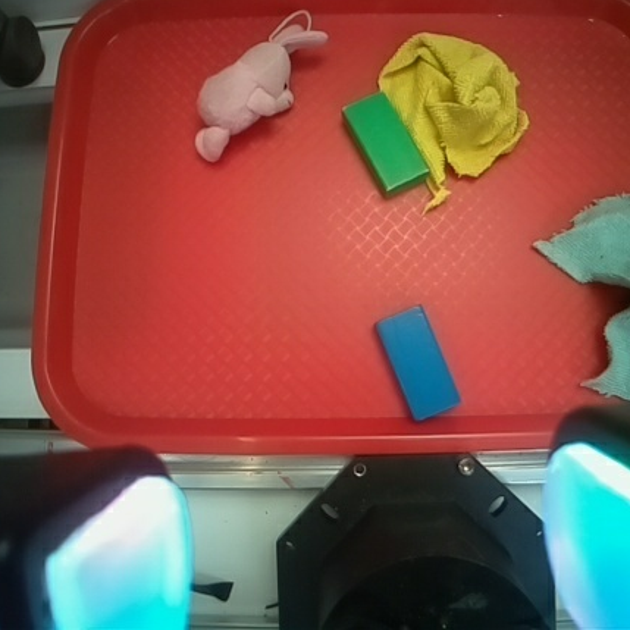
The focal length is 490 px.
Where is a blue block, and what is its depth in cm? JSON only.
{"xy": [417, 360], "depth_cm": 27.1}
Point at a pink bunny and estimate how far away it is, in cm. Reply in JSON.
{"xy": [250, 100], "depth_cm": 27.6}
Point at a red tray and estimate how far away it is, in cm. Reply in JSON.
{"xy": [221, 367], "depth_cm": 28.4}
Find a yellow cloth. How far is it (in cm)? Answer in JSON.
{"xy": [461, 102], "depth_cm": 26.3}
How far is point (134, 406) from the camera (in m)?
0.281
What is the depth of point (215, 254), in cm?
29.3
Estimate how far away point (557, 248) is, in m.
0.291
